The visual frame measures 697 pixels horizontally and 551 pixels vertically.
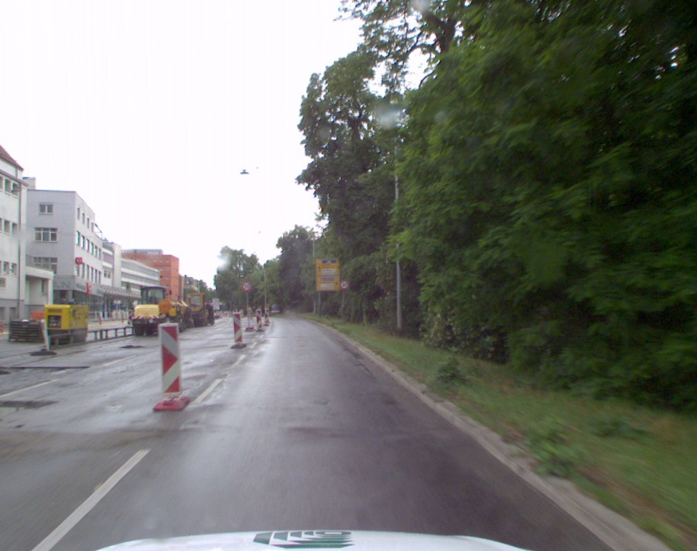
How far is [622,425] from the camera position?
6961mm

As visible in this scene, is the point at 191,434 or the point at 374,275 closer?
the point at 191,434

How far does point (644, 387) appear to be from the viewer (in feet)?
34.2

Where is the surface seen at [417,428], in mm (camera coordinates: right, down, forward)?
(759, 1789, 7023)

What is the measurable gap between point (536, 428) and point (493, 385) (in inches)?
166

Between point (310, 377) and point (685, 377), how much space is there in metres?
6.55

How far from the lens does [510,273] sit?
1262 centimetres

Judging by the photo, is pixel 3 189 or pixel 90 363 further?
pixel 3 189

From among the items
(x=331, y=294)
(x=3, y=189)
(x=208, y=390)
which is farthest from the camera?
(x=331, y=294)

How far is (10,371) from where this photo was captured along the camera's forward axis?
13488mm

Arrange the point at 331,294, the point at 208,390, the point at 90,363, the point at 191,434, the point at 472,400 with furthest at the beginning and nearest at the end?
1. the point at 331,294
2. the point at 90,363
3. the point at 208,390
4. the point at 472,400
5. the point at 191,434

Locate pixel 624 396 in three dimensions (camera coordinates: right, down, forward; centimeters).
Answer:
(451, 200, 1028)

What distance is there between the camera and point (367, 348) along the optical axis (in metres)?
17.4

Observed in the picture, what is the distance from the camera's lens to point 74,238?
75.5m

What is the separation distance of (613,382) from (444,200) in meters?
4.26

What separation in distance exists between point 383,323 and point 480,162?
20940 mm

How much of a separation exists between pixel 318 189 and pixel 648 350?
3816 cm

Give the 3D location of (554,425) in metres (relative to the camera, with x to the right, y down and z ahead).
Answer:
(1.97, 1.46, 5.98)

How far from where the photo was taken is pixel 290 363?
14.5 metres

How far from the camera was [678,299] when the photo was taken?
34.5 ft

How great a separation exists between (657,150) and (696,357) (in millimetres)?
3812

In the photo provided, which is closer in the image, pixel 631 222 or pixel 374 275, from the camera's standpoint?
pixel 631 222

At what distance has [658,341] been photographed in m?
10.5
